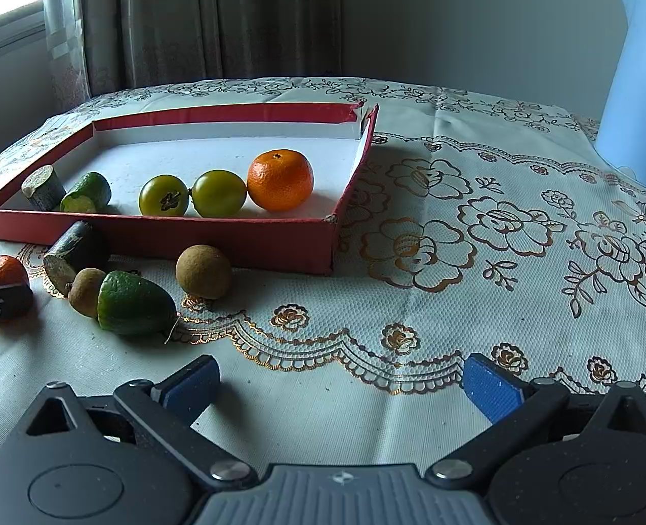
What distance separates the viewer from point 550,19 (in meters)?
0.695

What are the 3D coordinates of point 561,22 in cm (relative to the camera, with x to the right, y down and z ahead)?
(59.9, -62.0, 67.9)

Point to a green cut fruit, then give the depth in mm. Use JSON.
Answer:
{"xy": [132, 303], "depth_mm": 160}

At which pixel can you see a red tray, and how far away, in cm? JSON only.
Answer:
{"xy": [158, 234], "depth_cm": 19.5}

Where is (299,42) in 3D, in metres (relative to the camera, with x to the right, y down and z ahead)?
(-0.080, -0.699, 1.060)

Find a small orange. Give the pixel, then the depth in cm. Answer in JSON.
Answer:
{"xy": [280, 179], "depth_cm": 22.8}

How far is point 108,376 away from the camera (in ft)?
0.501

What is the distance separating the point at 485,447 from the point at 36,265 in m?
0.291

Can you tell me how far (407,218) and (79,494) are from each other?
227 mm

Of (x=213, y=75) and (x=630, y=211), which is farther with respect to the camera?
(x=213, y=75)

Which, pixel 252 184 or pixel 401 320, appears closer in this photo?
pixel 401 320

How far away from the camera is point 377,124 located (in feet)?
1.232

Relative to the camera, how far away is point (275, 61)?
104.7 cm

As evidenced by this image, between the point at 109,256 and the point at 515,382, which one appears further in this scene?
the point at 109,256

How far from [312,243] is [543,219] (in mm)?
172

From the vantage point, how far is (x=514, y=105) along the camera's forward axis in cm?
47.2

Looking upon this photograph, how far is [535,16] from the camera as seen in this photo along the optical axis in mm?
717

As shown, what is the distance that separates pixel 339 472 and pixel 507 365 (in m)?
0.124

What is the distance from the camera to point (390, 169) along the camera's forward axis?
0.292 metres

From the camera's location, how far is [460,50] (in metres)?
0.911
